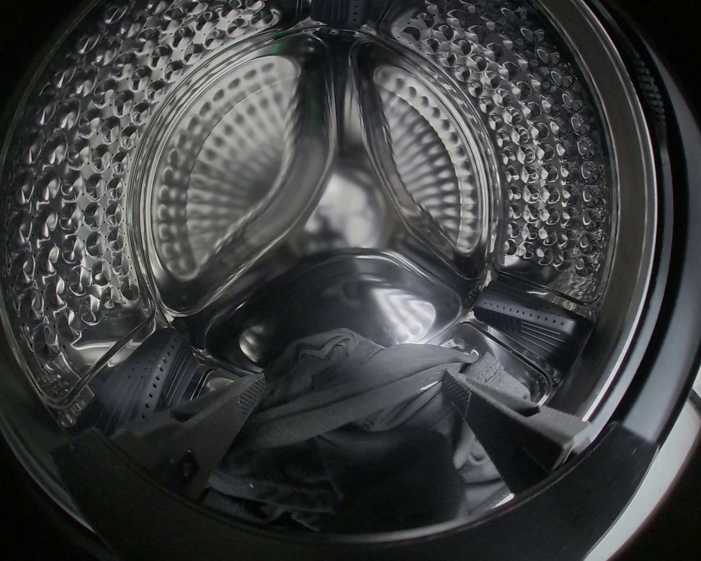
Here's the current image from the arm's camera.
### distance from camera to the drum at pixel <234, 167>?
5.8 in

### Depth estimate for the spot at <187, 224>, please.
6.2 in

